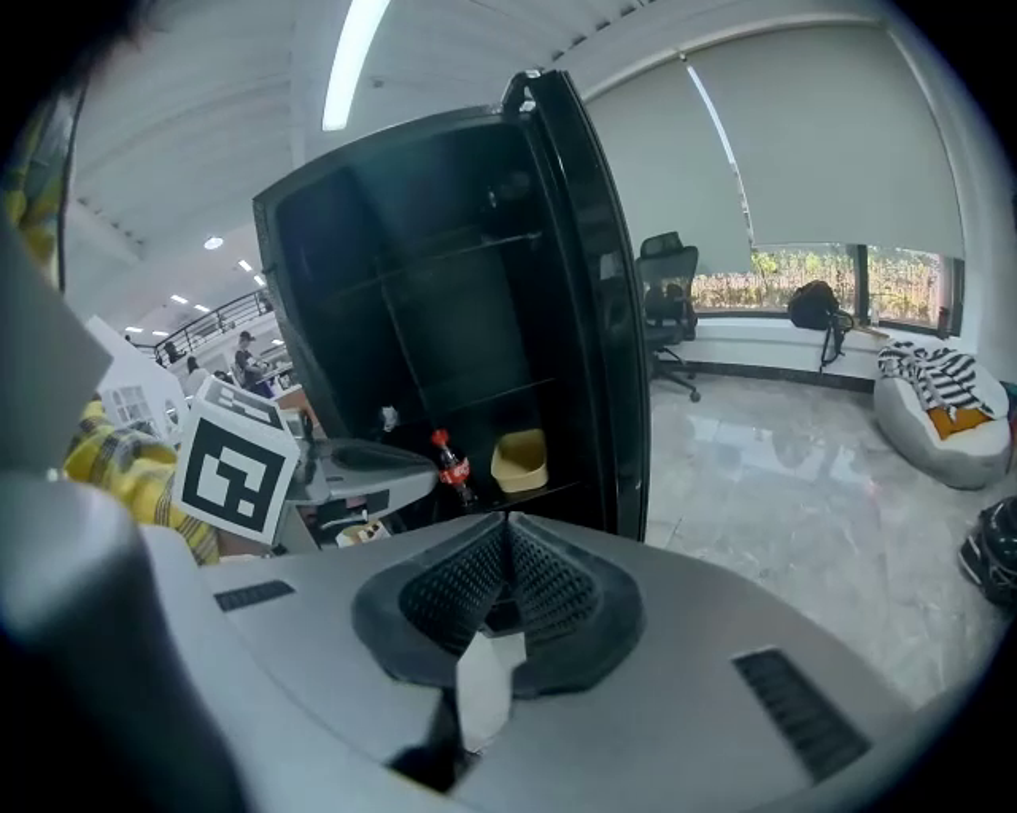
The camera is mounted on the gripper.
Prompt: Looking at this photo, what's the depth of the fridge door at (596, 288) in m? Digits only.
Response: 0.222

Prompt: Does the width of the yellow container at (520, 462) exceed 0.17 m?
Response: no

Prompt: Kindly provide the distance between the red-capped cola bottle at (453, 466) and the yellow container at (520, 462). Use m. Digits only.
Response: 0.160

